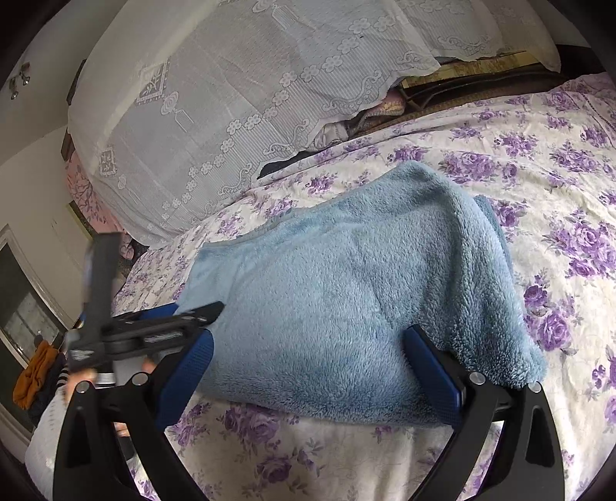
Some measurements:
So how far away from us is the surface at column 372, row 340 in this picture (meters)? About 0.108 metres
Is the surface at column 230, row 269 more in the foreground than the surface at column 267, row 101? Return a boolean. True
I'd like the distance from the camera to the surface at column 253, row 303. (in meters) About 0.167 metres
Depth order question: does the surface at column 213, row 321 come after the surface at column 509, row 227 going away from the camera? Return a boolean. True
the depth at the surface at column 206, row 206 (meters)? About 0.781 metres
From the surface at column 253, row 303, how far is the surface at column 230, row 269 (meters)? About 0.109 metres
